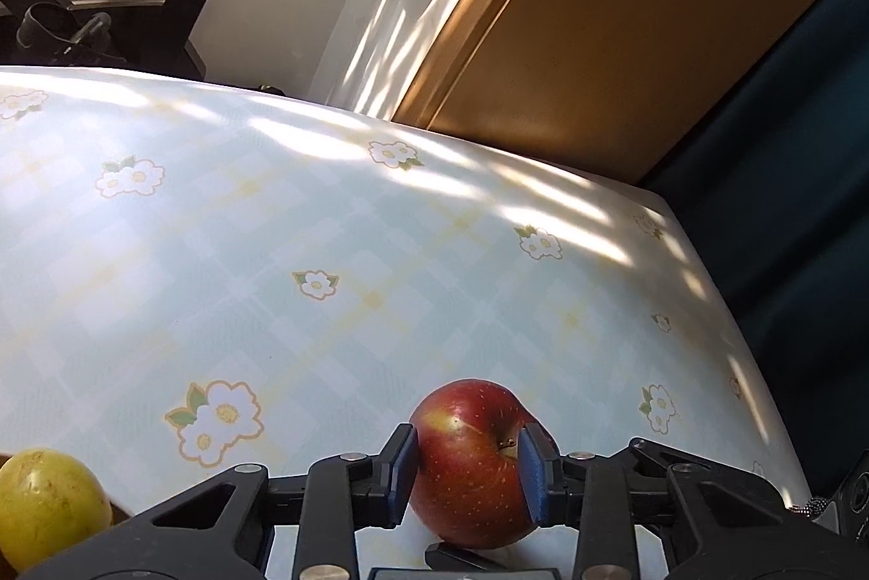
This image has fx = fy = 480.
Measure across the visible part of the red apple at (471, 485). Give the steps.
Physical size ≈ 6.1 cm
Endpoints: (470, 548), (474, 379)
Size in the image = √((474 - 470)² + (548 - 379)²) = 169 px
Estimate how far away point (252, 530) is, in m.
0.075
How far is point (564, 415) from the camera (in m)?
0.293
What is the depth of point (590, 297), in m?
0.374
